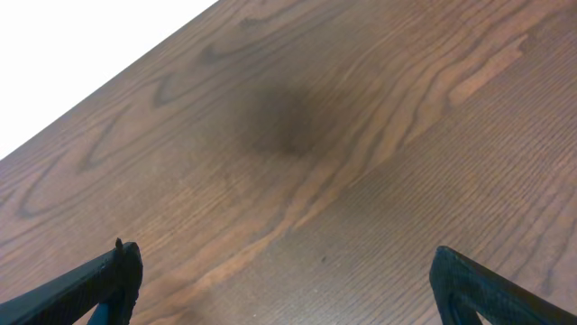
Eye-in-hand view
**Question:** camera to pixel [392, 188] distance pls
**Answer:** 31.0 centimetres

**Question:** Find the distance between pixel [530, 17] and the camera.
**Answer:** 33.9 centimetres

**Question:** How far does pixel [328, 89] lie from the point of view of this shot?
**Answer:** 36.4 centimetres

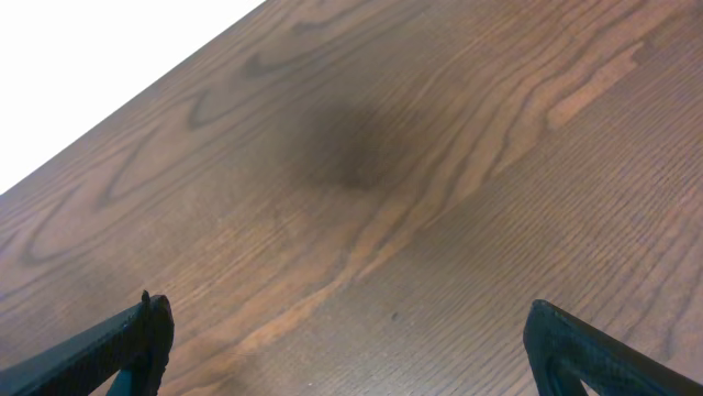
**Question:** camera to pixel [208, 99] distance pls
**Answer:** 42.0 centimetres

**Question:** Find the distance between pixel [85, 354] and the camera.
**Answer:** 6.8 centimetres

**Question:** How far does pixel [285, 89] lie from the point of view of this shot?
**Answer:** 40.1 centimetres

